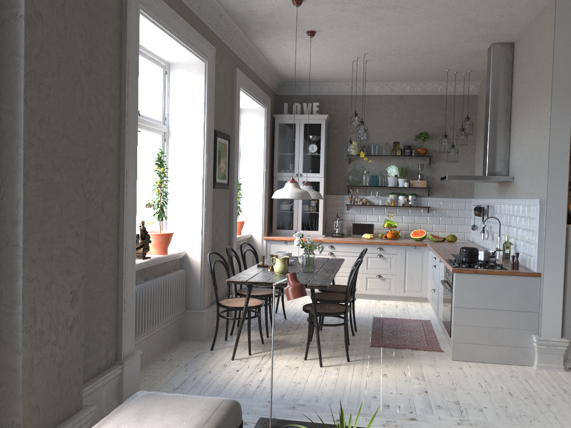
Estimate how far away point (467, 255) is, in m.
4.67
